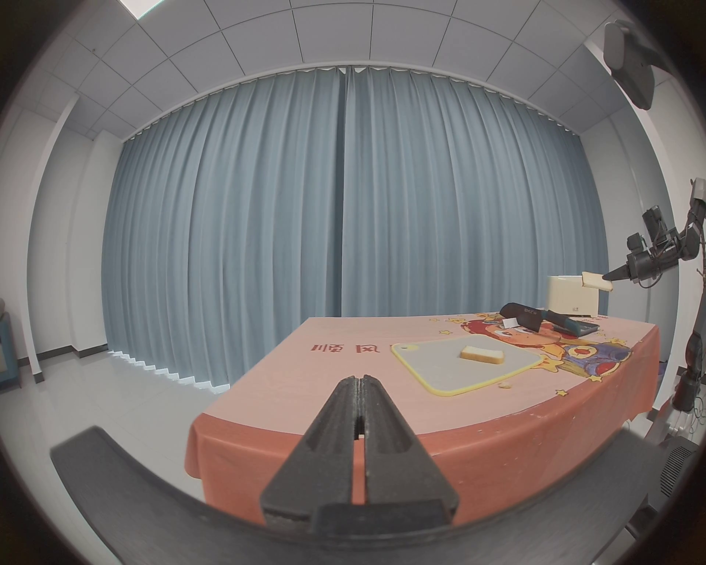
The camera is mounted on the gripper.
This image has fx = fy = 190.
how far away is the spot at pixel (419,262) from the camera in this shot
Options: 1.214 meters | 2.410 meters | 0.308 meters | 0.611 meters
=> 1.214 meters
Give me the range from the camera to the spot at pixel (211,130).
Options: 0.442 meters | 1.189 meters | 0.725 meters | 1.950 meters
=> 1.189 meters
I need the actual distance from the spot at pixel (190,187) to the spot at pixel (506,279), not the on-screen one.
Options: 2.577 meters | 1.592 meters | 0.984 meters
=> 2.577 meters
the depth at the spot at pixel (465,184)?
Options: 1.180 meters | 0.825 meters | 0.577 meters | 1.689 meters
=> 1.180 meters
